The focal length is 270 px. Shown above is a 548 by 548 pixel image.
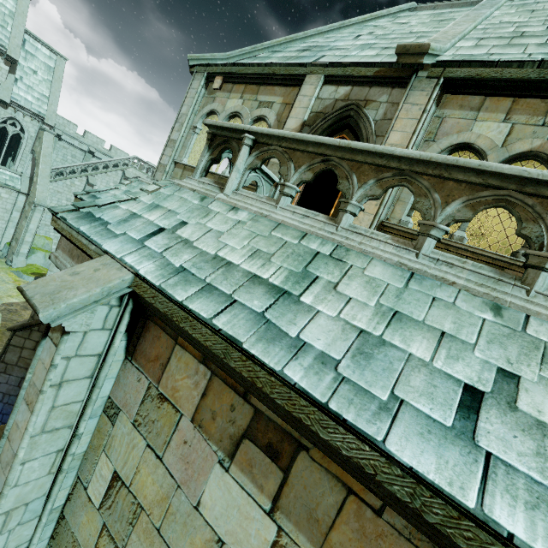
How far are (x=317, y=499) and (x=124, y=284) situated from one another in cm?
298

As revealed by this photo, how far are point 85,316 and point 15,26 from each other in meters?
32.6

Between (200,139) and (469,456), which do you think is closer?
(469,456)

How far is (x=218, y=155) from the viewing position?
4887mm

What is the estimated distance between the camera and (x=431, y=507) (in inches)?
65.6

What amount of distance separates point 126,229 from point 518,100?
691 centimetres

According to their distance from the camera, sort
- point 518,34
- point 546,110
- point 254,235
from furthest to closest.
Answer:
1. point 518,34
2. point 546,110
3. point 254,235

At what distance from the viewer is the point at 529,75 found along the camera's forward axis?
181 inches

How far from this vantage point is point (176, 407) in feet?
10.4

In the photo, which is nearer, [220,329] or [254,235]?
[220,329]

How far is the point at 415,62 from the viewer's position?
5133mm

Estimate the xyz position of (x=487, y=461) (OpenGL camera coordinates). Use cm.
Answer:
(133, -117, -171)

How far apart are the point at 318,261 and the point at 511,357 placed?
6.12 feet

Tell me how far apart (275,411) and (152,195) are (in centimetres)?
410

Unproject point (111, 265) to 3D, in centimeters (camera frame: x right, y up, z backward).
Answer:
(-208, 12, -351)

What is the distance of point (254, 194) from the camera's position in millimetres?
4312

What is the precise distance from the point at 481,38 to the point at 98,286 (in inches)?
359

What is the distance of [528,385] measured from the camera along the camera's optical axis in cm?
201

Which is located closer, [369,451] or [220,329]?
[369,451]

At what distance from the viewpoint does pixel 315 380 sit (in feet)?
7.05

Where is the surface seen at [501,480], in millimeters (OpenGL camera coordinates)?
(1352, -1230, -1630)

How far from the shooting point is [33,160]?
24812mm

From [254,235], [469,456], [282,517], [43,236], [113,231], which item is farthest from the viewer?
[43,236]
